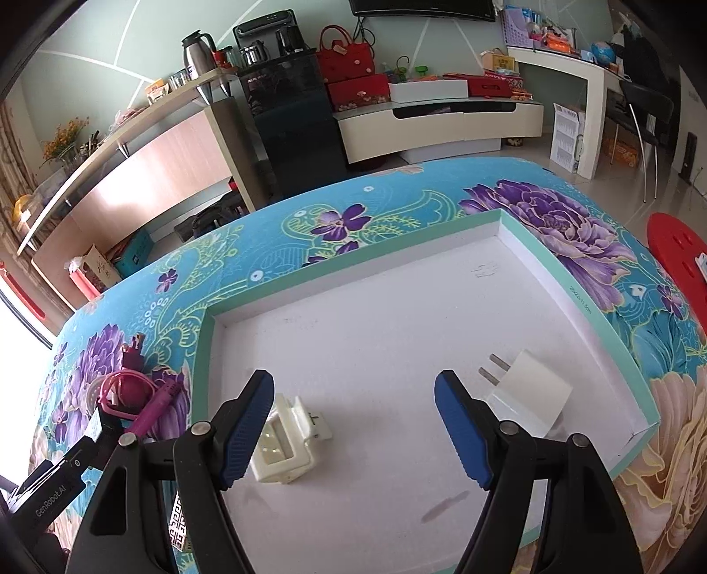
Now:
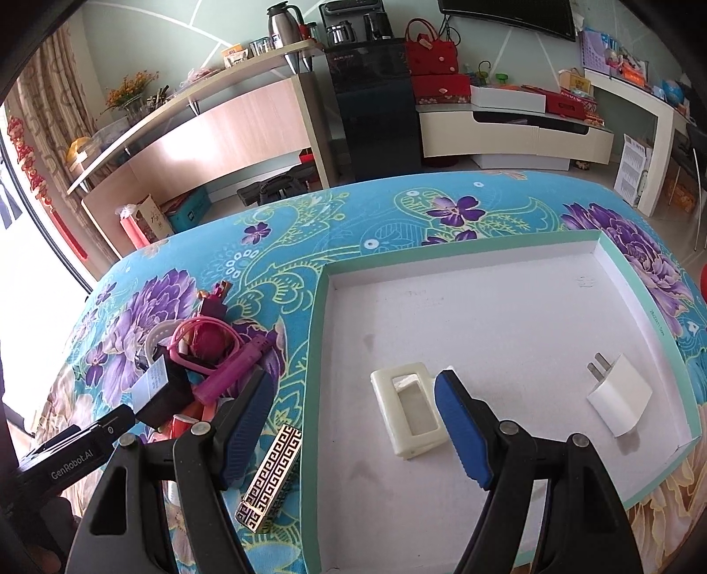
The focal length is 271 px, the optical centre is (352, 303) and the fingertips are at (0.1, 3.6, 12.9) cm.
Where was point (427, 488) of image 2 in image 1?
[309, 509]
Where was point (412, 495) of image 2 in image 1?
[297, 516]
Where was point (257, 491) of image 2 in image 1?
[177, 516]
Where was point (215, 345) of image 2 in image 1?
[137, 393]
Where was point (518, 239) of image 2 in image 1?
[403, 239]
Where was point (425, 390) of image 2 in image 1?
[282, 420]
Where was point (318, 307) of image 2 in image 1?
[201, 350]
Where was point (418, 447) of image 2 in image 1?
[284, 473]
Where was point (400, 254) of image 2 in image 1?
[278, 282]
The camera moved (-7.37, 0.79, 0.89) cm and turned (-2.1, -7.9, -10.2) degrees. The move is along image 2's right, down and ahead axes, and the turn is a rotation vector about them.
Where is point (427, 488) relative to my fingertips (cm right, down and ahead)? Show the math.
Match in image 1: (309, 509)
Lens distortion: too large to triangulate
Estimated depth ≈ 12.8 cm
Right of the camera ≈ 4.4 cm
Down from the camera ≈ 10.9 cm
From the fingertips = (right, down, depth) - fingertips = (4.4, 10.9, 12.8) - (0.1, 3.6, 12.9) = (4.3, 7.3, -0.1) cm
Between the fingers? no
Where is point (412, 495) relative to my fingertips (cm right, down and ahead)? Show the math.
Match in image 1: (297, 516)
Lens distortion: too large to triangulate
Estimated depth ≈ 12.7 cm
Right of the camera ≈ 3.5 cm
Down from the camera ≈ 11.2 cm
From the fingertips = (right, down, depth) - fingertips = (3.5, 11.2, 12.7) - (0.1, 3.6, 12.9) = (3.4, 7.6, -0.2) cm
Between the fingers? no
